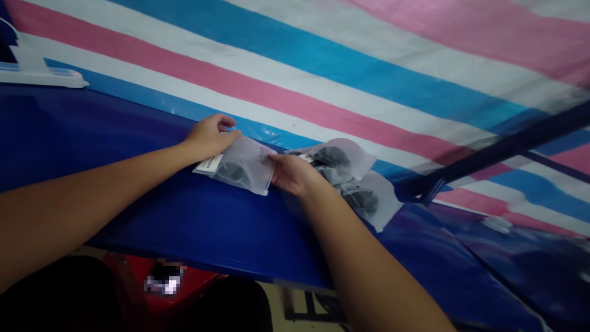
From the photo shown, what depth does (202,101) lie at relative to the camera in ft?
1.394

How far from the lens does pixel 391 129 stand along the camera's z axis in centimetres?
56.3

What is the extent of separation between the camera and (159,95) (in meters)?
0.386

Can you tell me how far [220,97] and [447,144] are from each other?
0.596 meters

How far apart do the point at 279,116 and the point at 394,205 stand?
15.38 inches

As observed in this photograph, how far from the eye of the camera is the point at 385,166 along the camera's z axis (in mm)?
644

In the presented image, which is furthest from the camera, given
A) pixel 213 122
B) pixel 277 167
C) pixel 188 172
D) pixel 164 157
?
pixel 277 167

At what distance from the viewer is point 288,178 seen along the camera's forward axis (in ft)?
1.040

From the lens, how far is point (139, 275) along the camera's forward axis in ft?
1.017

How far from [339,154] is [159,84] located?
47.3cm

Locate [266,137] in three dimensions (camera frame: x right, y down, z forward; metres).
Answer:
(-0.085, -0.111, 0.527)

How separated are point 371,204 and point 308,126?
0.940ft

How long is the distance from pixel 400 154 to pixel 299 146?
0.279 metres

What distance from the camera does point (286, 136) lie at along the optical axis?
1.783ft

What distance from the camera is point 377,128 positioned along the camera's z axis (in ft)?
1.831

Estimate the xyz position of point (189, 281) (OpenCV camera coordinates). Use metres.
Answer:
(-0.230, 0.344, 0.359)

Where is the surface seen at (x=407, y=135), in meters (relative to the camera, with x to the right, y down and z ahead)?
(0.269, -0.106, 0.581)

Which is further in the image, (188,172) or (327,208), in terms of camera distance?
(327,208)

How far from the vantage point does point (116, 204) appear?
152 millimetres

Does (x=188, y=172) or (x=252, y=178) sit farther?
(x=252, y=178)

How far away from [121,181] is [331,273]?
11.81 inches

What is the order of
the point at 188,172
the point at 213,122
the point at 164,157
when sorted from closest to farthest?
the point at 164,157 < the point at 188,172 < the point at 213,122
